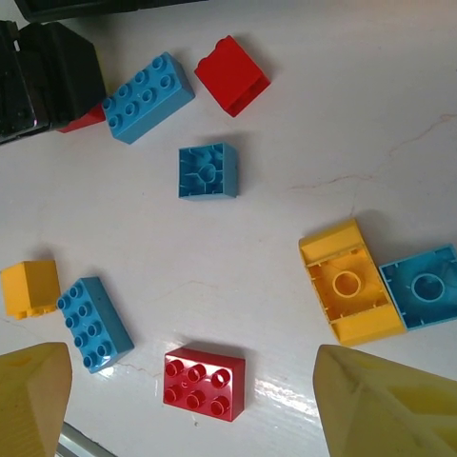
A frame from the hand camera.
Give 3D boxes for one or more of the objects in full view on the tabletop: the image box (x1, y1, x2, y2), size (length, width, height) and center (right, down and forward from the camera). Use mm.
- red toy brick: [164, 348, 246, 422], [49, 34, 23], [-14, 94, 231] mm
- red toy brick: [195, 36, 270, 117], [41, 31, 15], [3, -95, 240] mm
- blue toy brick: [179, 143, 238, 200], [34, 33, 23], [-11, -34, 238] mm

